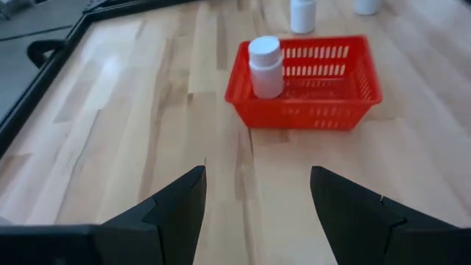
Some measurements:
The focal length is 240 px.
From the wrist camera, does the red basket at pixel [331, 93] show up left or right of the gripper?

Confirmed: right.

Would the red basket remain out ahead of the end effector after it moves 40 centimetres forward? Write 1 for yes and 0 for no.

0

